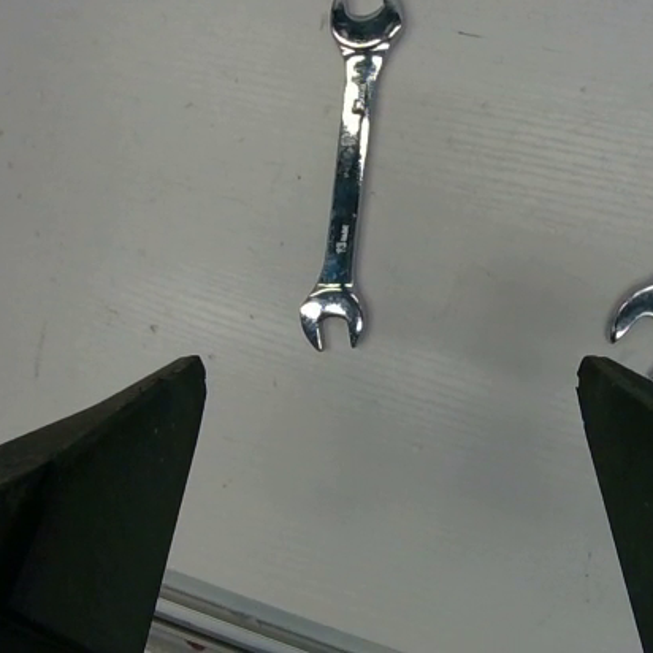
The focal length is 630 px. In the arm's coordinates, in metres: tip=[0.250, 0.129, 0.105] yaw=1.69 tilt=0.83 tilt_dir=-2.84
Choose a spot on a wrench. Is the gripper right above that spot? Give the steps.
Wrench: pixel (365, 38)
Spot straight below the gripper: (446, 322)
Offset right in the image ≈ -0.032 m
Offset up in the image ≈ 0.120 m
Image right, in the arm's axes = (cos(yaw), sin(yaw)) = (cos(1.69), sin(1.69)) = (-0.119, 0.993)
Image up, in the arm's axes = (-sin(yaw), cos(yaw)) = (-0.993, -0.119)
Move = offset right × image right + offset up × image up = -0.032 × (-0.119, 0.993) + 0.120 × (-0.993, -0.119) = (-0.115, -0.046) m
Goal = tip + move = (0.250, 0.129) + (-0.115, -0.046) = (0.135, 0.083) m
Length of the move = √((-0.115)² + (-0.046)²) = 0.124 m
Lined up (within 0.02 m)? 0.124 ≥ 0.02, so no
